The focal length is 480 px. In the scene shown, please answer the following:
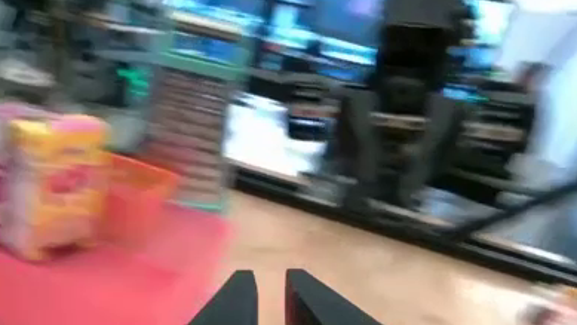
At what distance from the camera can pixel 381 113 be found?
0.383 meters

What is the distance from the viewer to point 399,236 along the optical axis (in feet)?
2.355

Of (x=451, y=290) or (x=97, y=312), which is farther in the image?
(x=451, y=290)

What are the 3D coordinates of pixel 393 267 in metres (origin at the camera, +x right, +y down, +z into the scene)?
(0.130, 0.133, 0.619)

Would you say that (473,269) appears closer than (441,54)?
No

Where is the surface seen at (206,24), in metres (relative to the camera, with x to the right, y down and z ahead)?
(-0.106, -0.175, 0.620)

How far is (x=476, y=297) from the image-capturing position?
0.597 metres

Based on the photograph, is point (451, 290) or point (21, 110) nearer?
point (21, 110)

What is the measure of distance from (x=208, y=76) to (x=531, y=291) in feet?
1.659

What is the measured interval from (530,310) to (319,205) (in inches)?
11.68

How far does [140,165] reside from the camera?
57.1cm

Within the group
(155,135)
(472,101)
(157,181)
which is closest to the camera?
(472,101)

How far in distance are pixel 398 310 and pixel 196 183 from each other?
0.293m

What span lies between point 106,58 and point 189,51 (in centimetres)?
388.9

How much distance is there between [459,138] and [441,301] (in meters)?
0.268

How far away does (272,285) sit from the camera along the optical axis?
486 millimetres

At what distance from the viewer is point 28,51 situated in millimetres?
4052

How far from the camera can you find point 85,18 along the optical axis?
13.035ft

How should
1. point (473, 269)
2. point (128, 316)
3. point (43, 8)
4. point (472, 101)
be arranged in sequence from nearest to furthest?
point (128, 316)
point (472, 101)
point (473, 269)
point (43, 8)

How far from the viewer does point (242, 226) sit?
24.31 inches

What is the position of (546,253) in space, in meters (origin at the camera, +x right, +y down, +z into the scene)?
(0.388, 0.140, 0.778)

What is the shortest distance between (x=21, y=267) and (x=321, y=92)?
9.97 inches

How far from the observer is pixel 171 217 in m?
0.455
